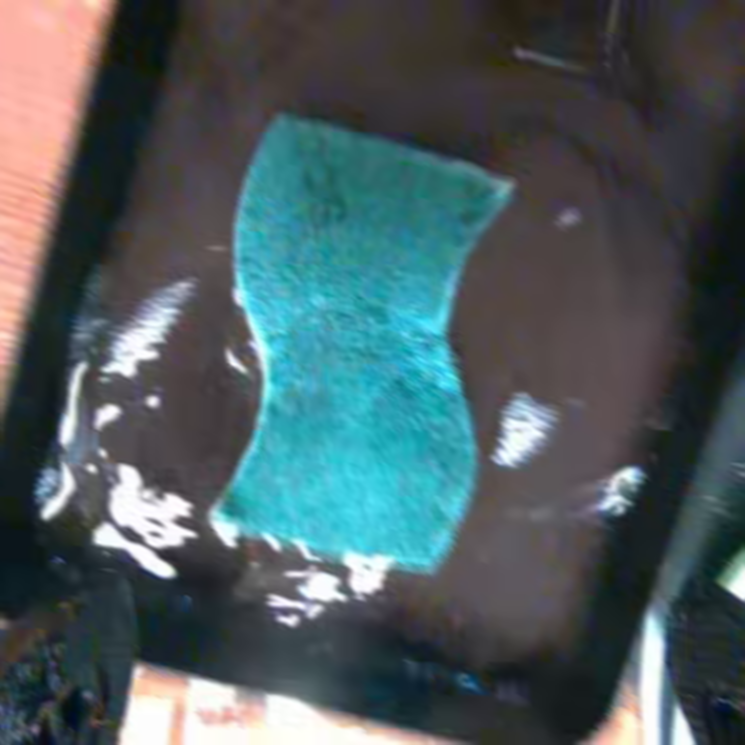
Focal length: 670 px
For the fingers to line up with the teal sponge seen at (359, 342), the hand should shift 1.3 centimetres left.
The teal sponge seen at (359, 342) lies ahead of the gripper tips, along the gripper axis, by 12.2 centimetres.
